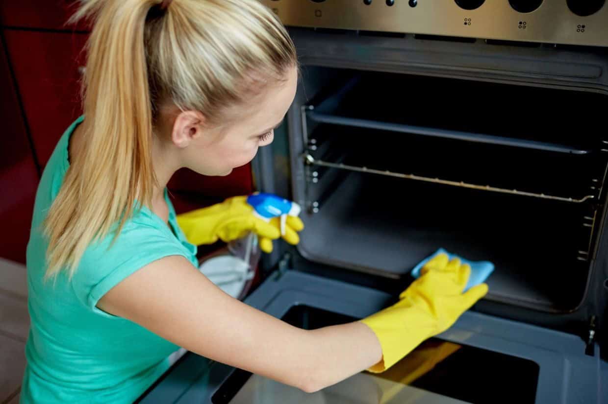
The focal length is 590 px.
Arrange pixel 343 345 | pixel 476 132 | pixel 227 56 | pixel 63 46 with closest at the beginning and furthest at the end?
1. pixel 227 56
2. pixel 343 345
3. pixel 476 132
4. pixel 63 46

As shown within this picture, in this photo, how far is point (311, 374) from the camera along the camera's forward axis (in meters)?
0.89

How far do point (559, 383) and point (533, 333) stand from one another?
0.15 metres

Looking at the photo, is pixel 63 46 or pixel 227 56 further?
pixel 63 46

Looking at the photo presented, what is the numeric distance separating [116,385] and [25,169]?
32.7 inches

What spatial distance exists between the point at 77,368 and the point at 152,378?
0.16 m

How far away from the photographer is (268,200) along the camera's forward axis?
1.25 m

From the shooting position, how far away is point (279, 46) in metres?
0.78

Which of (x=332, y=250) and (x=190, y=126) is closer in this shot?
(x=190, y=126)

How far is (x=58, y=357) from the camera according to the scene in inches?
40.6

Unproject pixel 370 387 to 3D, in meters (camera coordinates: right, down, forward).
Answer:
(0.12, 0.33, 1.05)

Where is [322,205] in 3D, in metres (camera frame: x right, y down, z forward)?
(0.05, 0.01, 1.47)

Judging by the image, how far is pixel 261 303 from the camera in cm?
124

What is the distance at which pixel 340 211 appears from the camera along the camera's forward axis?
1535mm

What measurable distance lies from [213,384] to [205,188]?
508 millimetres

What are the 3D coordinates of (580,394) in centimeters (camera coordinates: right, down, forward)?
(47, 32, 99)

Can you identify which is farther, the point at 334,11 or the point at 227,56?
the point at 334,11

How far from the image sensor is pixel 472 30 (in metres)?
0.92

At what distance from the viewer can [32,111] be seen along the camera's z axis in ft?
5.02

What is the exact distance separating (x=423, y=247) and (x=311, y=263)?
0.28 m

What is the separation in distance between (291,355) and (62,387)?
1.56 feet

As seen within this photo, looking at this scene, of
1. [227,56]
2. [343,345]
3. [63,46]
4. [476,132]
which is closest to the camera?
[227,56]

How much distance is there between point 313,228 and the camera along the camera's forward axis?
141 centimetres
